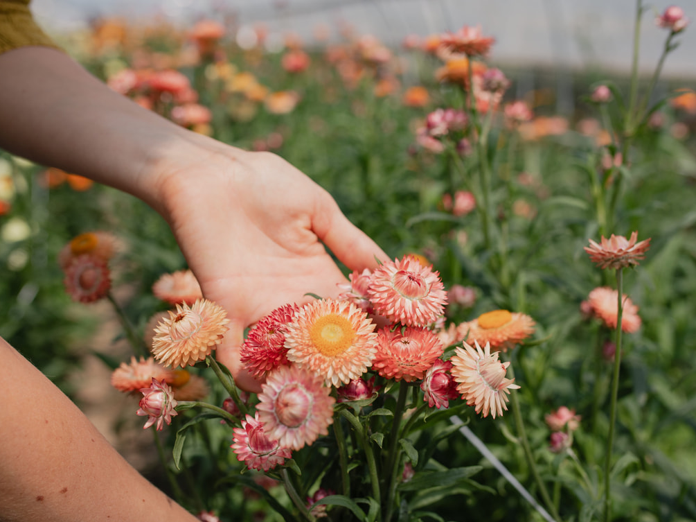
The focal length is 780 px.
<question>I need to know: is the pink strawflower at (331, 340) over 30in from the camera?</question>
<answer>Nope</answer>
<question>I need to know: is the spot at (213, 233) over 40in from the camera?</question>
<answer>Nope</answer>
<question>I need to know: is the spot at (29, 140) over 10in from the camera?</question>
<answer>Yep</answer>
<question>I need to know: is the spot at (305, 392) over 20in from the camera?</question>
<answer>Nope</answer>
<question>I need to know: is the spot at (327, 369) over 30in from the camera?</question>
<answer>Nope</answer>
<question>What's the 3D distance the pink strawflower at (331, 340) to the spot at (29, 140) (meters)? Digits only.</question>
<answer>0.324</answer>
